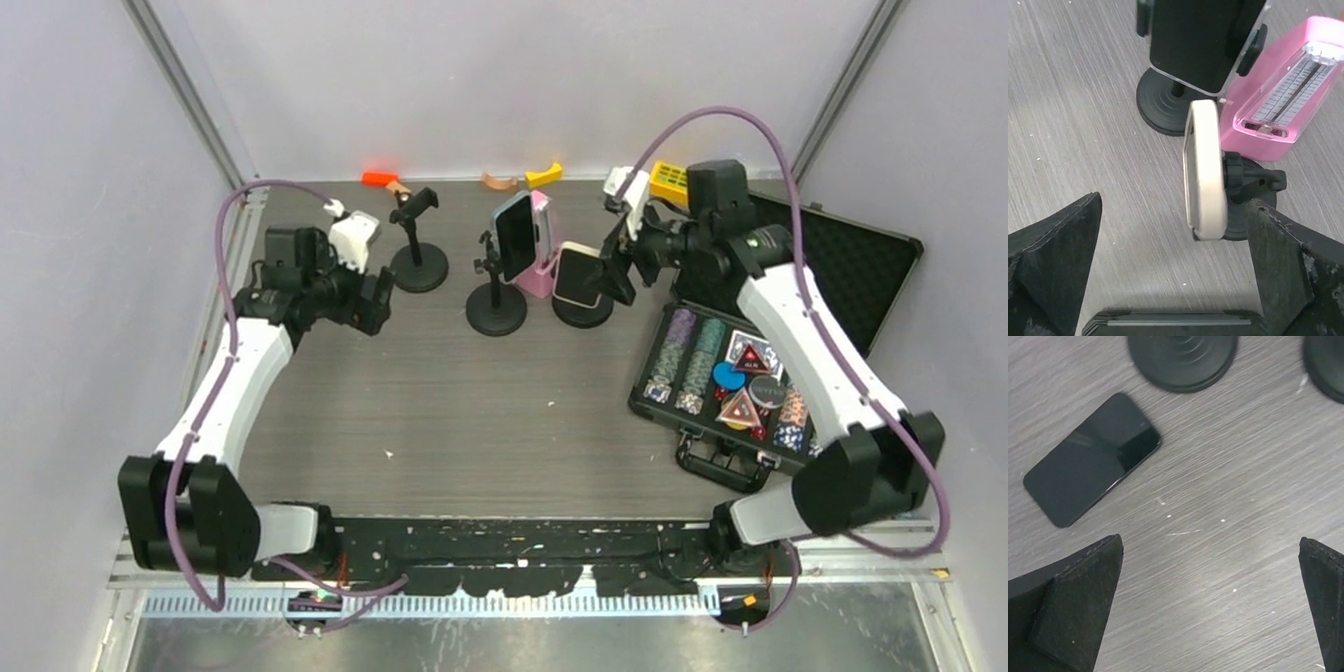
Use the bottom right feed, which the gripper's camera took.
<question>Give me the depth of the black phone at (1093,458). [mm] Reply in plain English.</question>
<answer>Relative to the camera, the black phone at (1093,458) sits at a depth of 310mm.</answer>
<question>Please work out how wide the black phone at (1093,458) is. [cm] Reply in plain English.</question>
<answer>Side to side, the width of the black phone at (1093,458) is about 7.1cm.</answer>
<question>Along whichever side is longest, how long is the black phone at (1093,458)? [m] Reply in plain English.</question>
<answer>The true length of the black phone at (1093,458), not its pixel size, is 0.147m.</answer>
